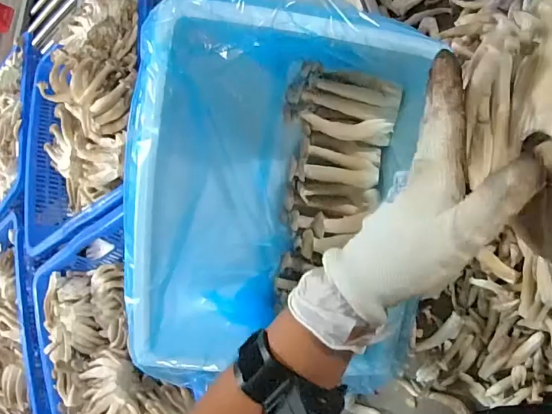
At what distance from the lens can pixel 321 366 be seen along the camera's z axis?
0.284 m

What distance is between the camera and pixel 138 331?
49.1 centimetres

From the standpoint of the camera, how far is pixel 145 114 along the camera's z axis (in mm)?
438

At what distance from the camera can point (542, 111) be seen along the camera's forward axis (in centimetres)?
26.1

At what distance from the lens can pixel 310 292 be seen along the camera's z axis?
0.277 meters

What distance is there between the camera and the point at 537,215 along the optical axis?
0.311 meters

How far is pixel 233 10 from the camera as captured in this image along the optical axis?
1.345 ft

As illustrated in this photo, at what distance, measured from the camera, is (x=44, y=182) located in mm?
1076

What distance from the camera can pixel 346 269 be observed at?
0.264 m
